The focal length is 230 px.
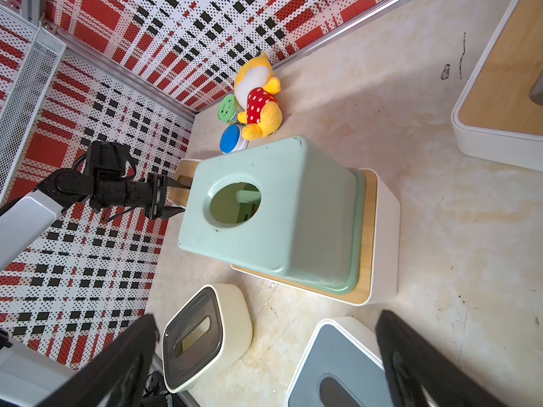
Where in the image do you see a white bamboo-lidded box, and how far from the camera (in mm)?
(381,239), 239 mm

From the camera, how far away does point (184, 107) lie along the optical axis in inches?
33.34

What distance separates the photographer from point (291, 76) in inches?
20.62

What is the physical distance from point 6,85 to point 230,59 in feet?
1.816

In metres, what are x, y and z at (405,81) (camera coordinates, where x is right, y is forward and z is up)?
(0.198, 0.346, 0.170)

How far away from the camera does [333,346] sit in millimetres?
258

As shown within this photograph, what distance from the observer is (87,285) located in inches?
25.34

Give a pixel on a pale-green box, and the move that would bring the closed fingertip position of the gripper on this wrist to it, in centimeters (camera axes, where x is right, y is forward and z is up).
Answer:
[272,211], offset (0.4, 8.8, 4.3)

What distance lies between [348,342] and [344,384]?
3.8 centimetres

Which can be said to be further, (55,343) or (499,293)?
(55,343)

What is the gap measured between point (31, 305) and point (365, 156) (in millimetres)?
843

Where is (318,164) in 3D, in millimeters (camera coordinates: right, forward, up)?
(38, 190, 30)

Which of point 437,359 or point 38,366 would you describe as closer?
point 437,359

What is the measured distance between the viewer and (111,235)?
689 millimetres

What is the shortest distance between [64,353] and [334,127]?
874 mm

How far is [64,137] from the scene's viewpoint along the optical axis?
0.608m

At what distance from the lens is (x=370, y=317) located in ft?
0.970

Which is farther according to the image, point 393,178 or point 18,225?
point 18,225

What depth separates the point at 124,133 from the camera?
0.719 m
